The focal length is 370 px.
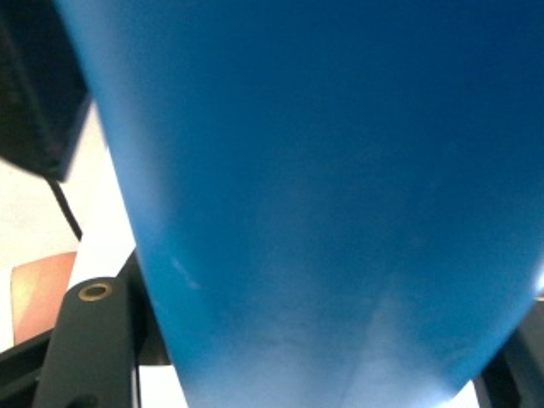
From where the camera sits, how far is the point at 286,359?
65 millimetres

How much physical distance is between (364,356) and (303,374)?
0.039 feet

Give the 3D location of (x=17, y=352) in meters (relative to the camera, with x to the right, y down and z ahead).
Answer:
(-0.051, 0.030, 0.071)

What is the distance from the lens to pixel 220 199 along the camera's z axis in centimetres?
4.5

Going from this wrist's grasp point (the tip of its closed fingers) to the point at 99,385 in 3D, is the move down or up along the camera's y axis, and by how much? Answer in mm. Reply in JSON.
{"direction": "down", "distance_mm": 22}

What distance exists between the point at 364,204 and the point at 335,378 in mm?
40

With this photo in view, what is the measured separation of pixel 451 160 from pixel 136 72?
3.5cm

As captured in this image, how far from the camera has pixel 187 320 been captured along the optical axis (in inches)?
2.51

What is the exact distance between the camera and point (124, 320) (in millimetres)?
69

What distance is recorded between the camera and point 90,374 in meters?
0.06

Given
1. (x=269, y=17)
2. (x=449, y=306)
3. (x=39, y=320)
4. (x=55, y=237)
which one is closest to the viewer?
(x=269, y=17)

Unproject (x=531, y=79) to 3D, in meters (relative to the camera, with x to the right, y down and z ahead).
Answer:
(0.025, -0.012, 0.036)

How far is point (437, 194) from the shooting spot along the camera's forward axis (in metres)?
0.04

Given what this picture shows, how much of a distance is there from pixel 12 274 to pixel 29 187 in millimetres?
1052

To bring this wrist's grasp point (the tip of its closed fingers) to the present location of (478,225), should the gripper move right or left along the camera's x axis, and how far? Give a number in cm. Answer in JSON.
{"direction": "right", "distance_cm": 2.3}

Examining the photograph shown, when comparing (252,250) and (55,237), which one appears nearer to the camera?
(252,250)

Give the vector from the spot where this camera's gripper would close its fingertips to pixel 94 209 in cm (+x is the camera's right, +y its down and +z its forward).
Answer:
(-17.4, -0.1, 23.4)

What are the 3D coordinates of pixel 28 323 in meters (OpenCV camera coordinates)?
(-0.232, 0.114, 0.337)

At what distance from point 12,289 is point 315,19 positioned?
0.43m

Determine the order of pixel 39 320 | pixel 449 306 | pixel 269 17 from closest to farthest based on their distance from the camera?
pixel 269 17, pixel 449 306, pixel 39 320

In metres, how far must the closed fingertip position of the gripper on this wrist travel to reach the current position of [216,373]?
0.05

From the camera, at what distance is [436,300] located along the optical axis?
5.6cm

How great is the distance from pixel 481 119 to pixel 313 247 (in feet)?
0.08

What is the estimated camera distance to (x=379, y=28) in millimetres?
33

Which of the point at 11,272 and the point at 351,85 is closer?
the point at 351,85

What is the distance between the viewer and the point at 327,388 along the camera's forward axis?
0.232ft
